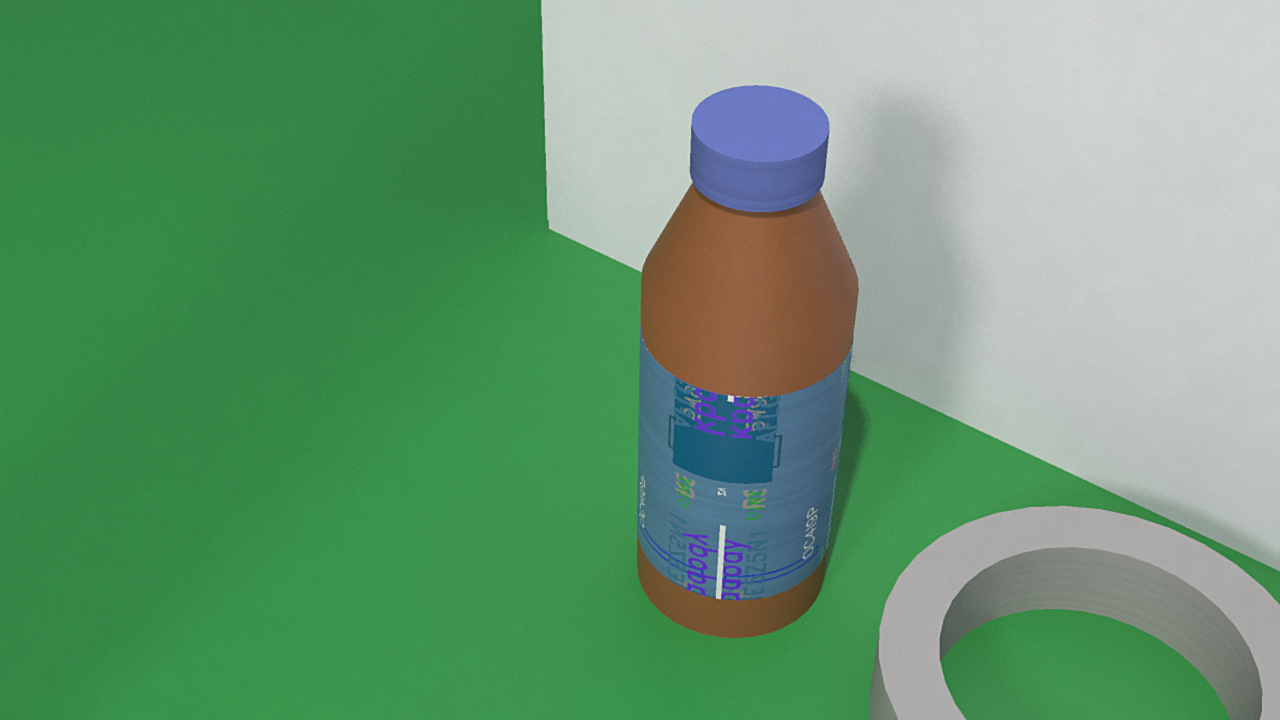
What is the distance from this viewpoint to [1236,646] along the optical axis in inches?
16.79

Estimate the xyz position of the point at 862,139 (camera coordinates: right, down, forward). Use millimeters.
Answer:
(61, -61, 479)

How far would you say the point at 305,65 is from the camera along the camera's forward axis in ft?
2.16

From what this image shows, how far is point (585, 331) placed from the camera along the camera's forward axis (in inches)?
21.40

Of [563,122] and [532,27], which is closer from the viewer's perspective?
[563,122]

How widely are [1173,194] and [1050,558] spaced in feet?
0.32

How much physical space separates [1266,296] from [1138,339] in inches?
1.56

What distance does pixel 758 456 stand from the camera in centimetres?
40.8

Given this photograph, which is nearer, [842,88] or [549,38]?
[842,88]

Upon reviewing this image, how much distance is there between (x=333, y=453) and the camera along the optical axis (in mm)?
501

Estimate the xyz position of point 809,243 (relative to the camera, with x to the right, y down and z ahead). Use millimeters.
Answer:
(37, -26, 383)

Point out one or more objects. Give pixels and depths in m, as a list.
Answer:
- bottle (744,371): 0.391 m

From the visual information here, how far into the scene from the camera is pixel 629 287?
56.0 cm

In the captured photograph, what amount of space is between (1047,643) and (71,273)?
32.7cm

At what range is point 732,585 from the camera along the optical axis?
43.8 centimetres

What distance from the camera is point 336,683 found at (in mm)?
439

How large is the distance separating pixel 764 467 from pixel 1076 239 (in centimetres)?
11.0

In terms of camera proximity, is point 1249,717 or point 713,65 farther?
point 713,65
